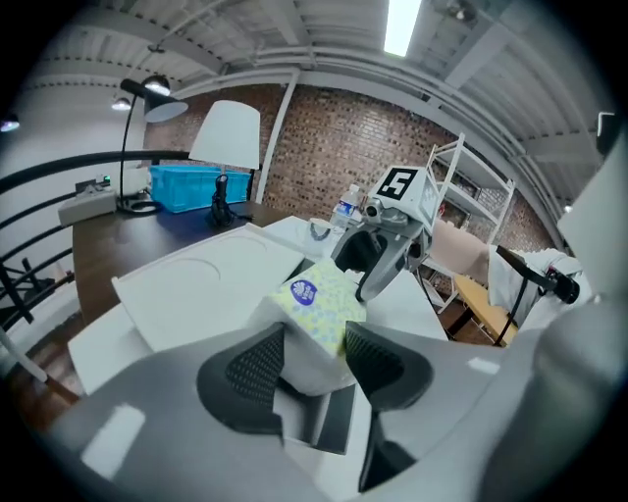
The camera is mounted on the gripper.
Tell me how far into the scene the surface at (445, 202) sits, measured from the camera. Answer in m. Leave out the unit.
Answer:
1.707
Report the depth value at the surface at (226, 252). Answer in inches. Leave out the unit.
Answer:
7.8
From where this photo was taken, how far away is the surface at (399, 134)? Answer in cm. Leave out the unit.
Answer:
157.8
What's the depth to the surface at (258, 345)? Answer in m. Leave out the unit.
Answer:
0.075
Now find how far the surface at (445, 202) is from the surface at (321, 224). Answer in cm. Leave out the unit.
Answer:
241.9
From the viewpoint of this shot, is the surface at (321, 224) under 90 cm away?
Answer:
yes
